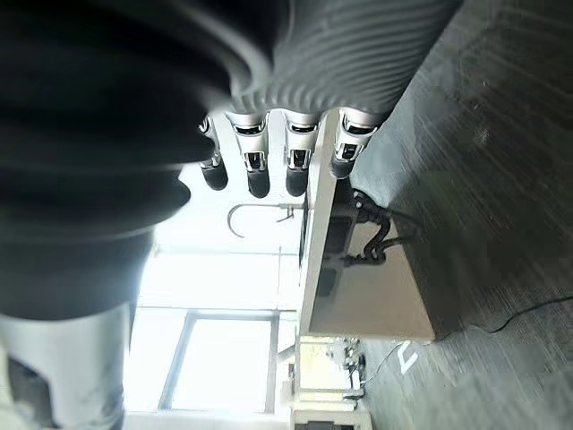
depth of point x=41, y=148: 10.3 centimeters
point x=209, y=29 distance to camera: 10.8 centimeters
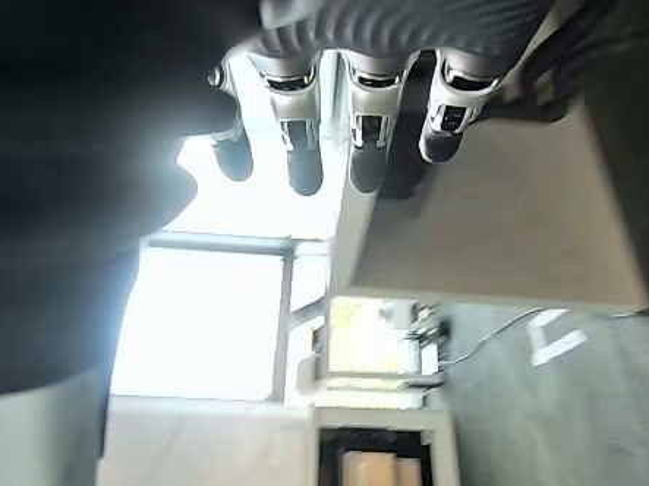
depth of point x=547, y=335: 129.0 centimeters
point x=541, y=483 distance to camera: 129.4 centimeters
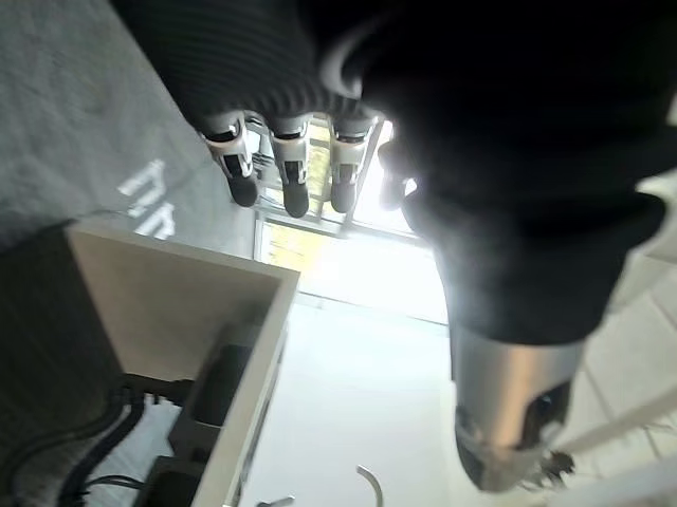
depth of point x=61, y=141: 80.6 centimeters
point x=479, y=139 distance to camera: 10.1 centimeters
